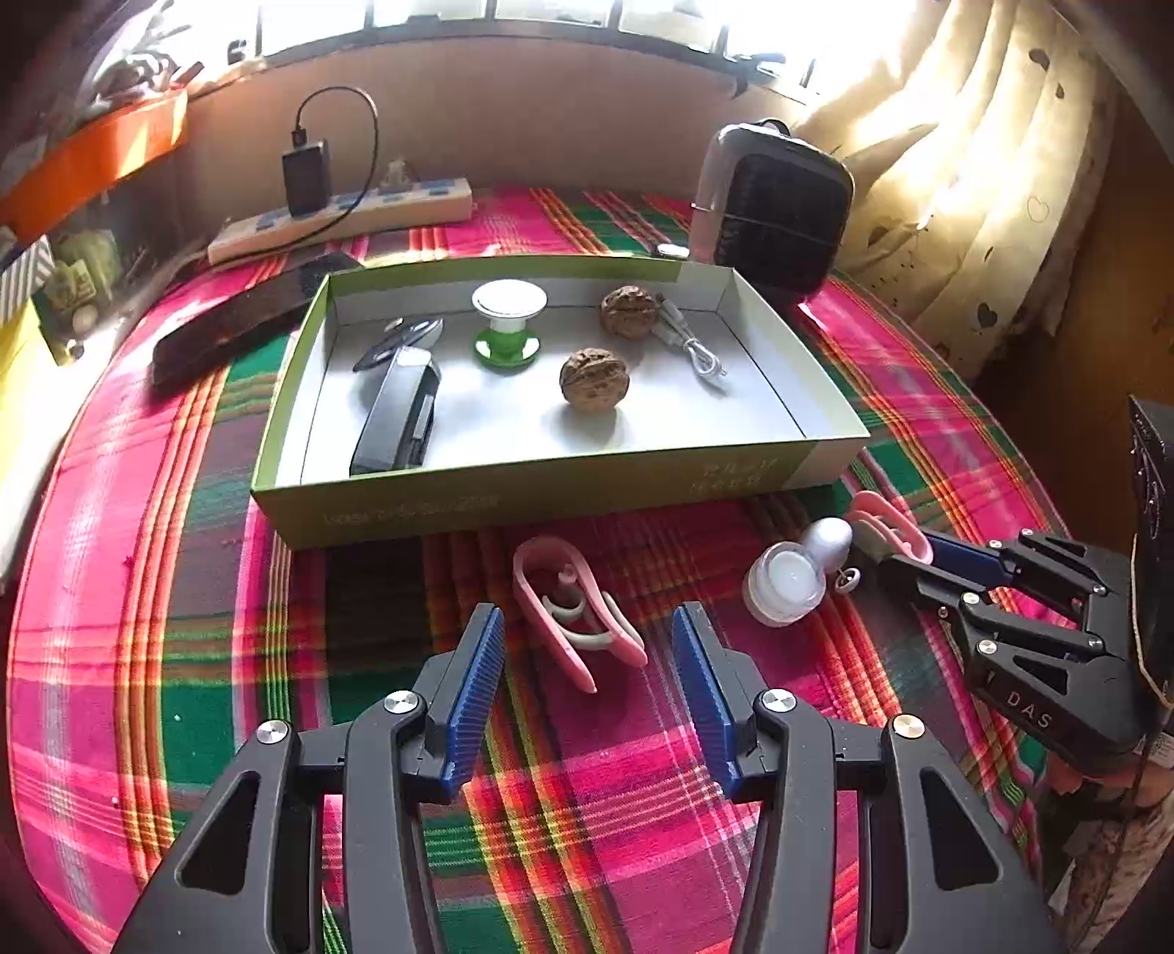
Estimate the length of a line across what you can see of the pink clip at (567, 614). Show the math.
Physical size ≈ 2.3 cm
Opposite edges: (540, 635), (601, 591)
Size in the image = √((601 - 540)² + (635 - 591)²) = 75 px
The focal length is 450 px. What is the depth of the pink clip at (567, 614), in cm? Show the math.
Distance from the camera = focal length × physical size / size in the image = 450 × 2.3 / 75 = 13.8 cm
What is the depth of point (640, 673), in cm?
13.7
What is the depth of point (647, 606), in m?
0.152
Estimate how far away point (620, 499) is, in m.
0.164
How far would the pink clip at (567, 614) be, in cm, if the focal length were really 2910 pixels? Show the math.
Distance from the camera = focal length × physical size / size in the image = 2910 × 2.3 / 75 = 89.2 cm
